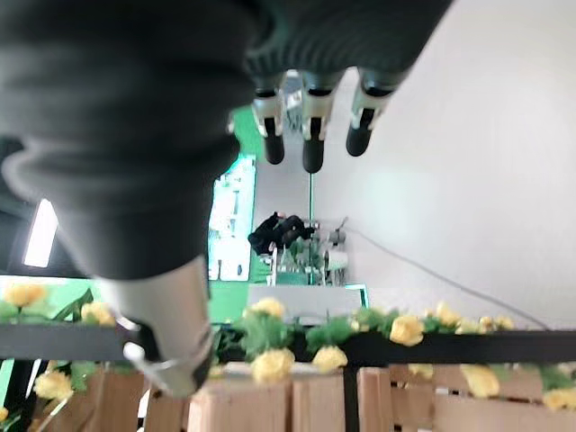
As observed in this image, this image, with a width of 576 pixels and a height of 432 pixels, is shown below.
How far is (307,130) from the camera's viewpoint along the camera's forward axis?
0.181 m

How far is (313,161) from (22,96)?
17.6 centimetres

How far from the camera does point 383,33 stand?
0.234 ft

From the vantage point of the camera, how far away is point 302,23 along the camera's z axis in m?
0.064

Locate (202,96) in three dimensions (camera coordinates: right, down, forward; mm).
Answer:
(-13, -24, 51)

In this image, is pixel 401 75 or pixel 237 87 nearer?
pixel 237 87

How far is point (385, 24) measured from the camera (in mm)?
69

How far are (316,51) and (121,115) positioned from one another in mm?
52

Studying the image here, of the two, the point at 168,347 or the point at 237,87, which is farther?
the point at 168,347

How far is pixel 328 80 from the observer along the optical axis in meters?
0.120

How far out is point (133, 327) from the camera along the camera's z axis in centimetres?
7.5

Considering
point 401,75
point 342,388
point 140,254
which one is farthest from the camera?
point 342,388

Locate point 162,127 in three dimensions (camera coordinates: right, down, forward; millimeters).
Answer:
(-19, -18, 50)

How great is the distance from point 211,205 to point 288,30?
44mm

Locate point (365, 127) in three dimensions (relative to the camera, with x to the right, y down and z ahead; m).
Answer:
(0.051, -0.058, 0.160)

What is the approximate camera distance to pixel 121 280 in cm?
6.6

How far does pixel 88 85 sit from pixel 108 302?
5.2 centimetres

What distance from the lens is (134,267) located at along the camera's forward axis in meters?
0.064

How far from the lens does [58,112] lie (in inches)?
1.78

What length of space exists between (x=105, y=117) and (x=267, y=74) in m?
0.057

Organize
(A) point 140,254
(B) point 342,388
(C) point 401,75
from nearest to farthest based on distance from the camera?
(A) point 140,254 < (C) point 401,75 < (B) point 342,388

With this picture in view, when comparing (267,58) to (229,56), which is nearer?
(229,56)
